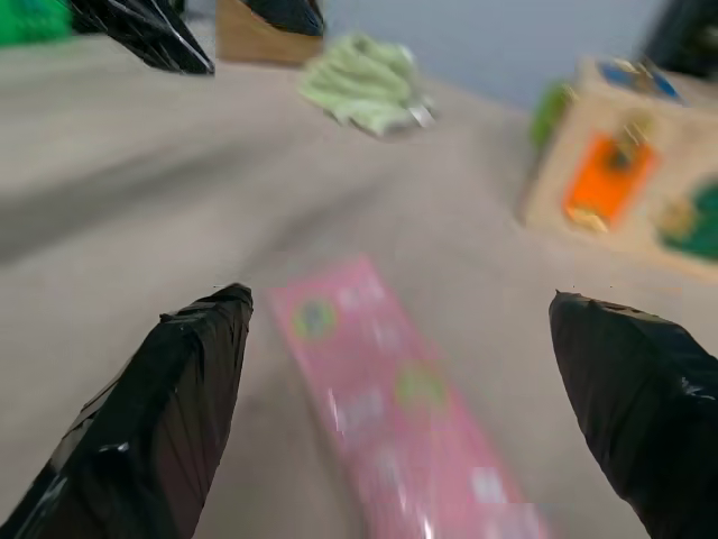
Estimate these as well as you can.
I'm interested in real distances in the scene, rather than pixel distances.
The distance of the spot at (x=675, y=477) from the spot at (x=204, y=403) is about 7.2 cm.
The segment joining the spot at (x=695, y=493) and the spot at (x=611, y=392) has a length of 1.8 cm.
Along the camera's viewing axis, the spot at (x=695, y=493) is 6.1 cm out.
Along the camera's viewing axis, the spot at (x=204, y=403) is 7.1 cm out.
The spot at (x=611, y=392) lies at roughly 7.5 cm from the camera.
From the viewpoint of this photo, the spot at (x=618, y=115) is 29.6 cm away.
